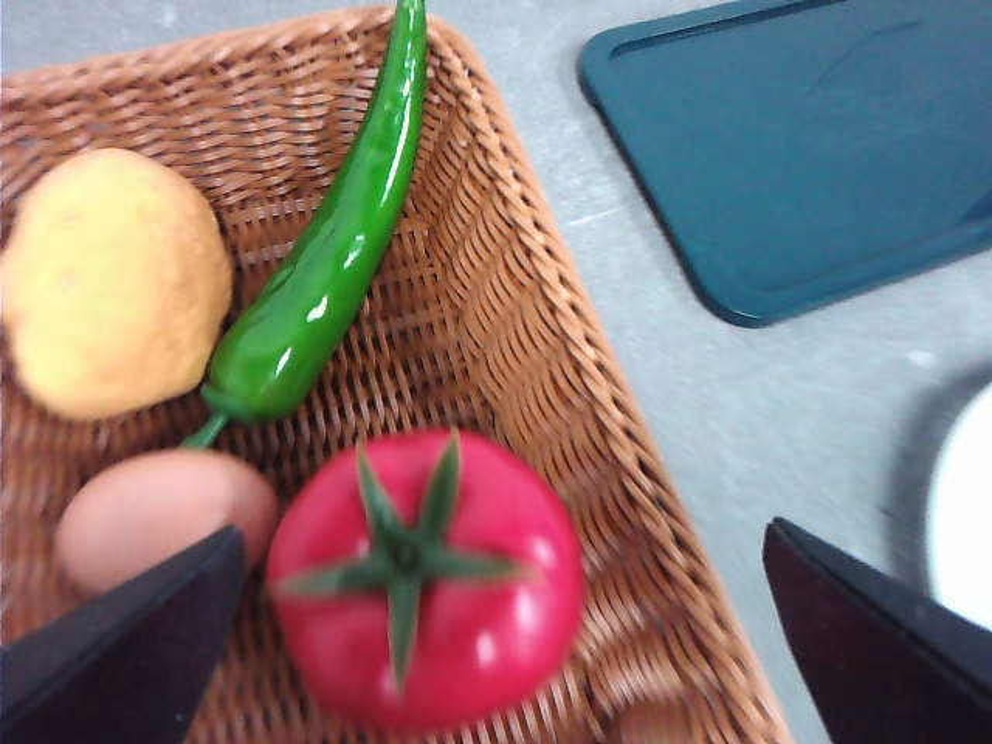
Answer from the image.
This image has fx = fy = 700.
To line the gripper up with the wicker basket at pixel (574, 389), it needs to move 1.9 centimetres right.
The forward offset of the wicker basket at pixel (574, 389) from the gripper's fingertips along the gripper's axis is 9.4 centimetres.
